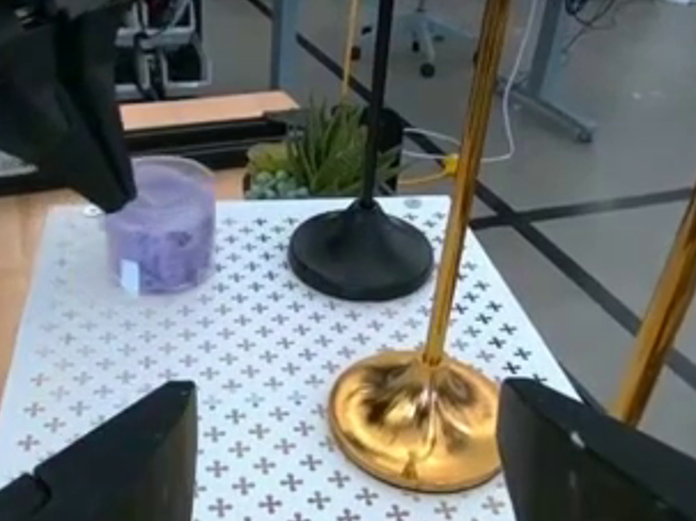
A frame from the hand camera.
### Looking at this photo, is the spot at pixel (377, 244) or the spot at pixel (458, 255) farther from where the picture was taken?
The spot at pixel (377, 244).

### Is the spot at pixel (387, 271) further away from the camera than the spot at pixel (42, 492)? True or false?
True.

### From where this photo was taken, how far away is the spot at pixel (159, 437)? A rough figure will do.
Roughly 3 in.

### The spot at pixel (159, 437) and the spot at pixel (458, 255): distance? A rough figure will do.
Roughly 6 in.

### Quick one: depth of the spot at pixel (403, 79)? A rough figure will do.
Roughly 129 in.

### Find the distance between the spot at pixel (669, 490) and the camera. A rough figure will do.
Roughly 3 in.

